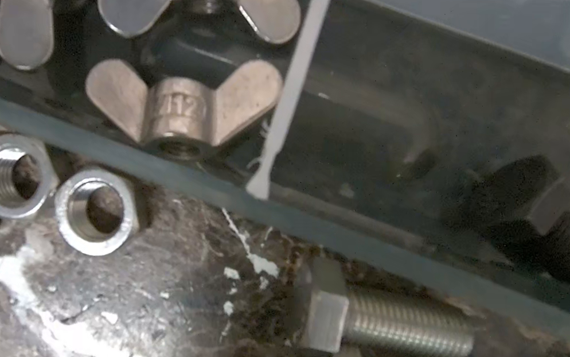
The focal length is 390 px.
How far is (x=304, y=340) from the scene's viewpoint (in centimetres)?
9.9

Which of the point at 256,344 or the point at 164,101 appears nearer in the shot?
the point at 164,101

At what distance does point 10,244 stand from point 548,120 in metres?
0.17

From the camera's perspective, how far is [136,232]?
0.11 m

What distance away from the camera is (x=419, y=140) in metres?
0.13

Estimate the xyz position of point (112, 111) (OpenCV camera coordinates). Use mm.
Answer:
(-48, -17, 105)

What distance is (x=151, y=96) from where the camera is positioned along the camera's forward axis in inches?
4.05

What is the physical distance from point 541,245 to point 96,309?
13.3 cm

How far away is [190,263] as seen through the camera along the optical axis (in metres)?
0.12

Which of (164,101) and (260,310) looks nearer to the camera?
(164,101)

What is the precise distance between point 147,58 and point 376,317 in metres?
0.10

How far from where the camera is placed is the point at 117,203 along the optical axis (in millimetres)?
118

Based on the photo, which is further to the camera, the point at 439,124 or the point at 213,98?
the point at 439,124

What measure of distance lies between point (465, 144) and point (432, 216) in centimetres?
2.3

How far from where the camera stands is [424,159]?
126 mm

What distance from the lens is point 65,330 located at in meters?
0.12

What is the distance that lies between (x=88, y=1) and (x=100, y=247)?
0.07m

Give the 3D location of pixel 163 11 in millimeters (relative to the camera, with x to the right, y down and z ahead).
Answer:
(-34, -42, 105)

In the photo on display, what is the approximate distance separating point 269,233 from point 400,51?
0.07m

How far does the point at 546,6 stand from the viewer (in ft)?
0.33

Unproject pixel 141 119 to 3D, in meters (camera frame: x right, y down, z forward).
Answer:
(-0.039, -0.015, 0.103)
